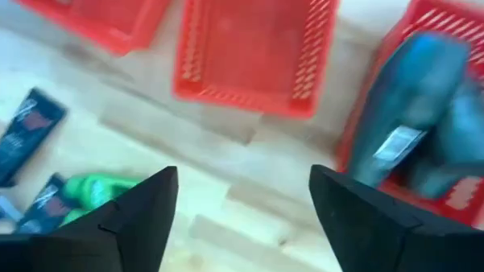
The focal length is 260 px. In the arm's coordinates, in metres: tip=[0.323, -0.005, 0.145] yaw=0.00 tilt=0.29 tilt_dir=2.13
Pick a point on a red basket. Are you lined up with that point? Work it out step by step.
Red basket: at (444, 40)
Spot straight below the gripper: (260, 137)
Gap right in the image ≈ 0.106 m
Gap up in the image ≈ 0.069 m
Image right, in the arm's axes = (cos(yaw), sin(yaw)) = (cos(0.00), sin(0.00)) = (1.000, 0.000)
Image up, in the arm's axes = (-sin(yaw), cos(yaw)) = (0.000, 1.000)
Move = gap right × image right + gap up × image up = 0.106 × (1.000, 0.000) + 0.069 × (0.000, 1.000) = (0.106, 0.069) m
Goal = tip + move = (0.323, -0.005) + (0.106, 0.069) = (0.429, 0.064) m
Distance to move = √(0.106² + 0.069²) = 0.126 m
Lined up (within 0.02 m)? 0.126 ≥ 0.02, so no
